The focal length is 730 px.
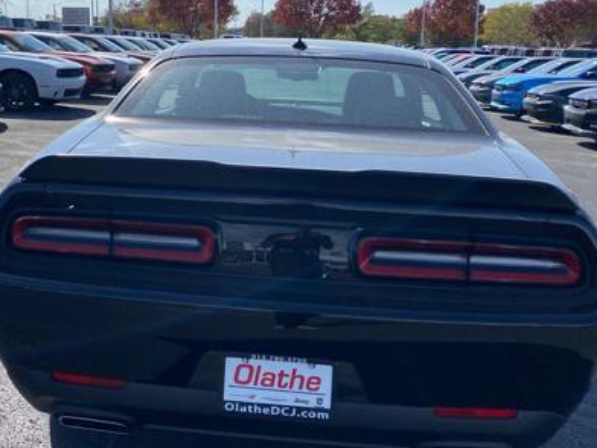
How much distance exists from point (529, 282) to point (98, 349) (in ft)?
4.30

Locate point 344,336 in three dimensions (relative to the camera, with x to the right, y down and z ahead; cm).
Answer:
(13, 32, 217)

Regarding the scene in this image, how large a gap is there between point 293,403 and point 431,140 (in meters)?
1.23

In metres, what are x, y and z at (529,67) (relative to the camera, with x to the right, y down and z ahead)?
(6.60, -4.51, 21.56)

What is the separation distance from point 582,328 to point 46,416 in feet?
7.08

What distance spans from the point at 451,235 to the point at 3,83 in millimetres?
13451

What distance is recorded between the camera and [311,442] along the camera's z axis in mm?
2312

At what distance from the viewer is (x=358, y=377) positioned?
2221 mm

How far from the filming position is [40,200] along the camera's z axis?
221 centimetres

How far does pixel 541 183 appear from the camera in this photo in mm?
2262

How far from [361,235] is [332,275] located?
0.15 metres

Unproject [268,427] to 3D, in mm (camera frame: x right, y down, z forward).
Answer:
(-94, 623, 2280)

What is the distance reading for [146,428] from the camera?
7.70ft

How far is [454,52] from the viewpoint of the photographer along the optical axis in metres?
33.8

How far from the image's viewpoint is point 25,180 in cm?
223

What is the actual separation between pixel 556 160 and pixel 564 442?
8780mm

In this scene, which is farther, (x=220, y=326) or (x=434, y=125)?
(x=434, y=125)

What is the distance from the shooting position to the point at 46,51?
1617cm

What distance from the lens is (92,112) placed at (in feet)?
48.2

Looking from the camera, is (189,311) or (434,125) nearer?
(189,311)

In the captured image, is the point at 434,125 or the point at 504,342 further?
the point at 434,125
